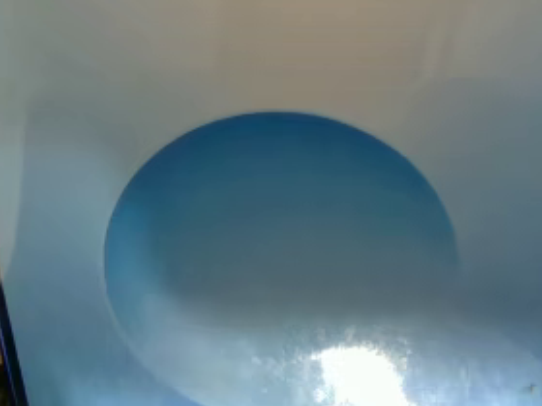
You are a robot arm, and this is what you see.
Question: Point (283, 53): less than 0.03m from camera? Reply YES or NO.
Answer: NO

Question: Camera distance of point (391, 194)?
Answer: 0.074m

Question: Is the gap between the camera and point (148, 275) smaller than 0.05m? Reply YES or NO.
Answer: NO

